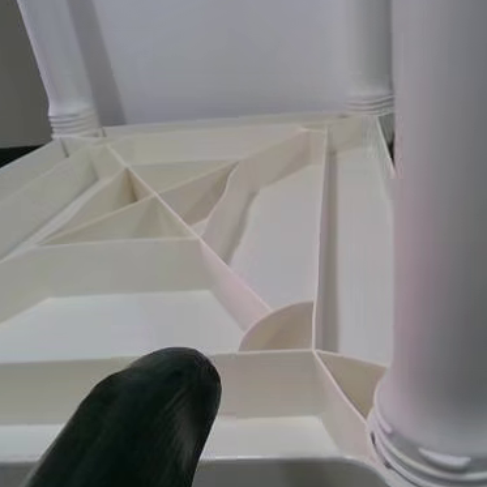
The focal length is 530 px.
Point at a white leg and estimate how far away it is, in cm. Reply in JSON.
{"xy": [46, 11], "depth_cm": 50.0}
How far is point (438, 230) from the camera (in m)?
0.118
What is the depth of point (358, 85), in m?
0.477
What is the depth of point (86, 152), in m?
0.525
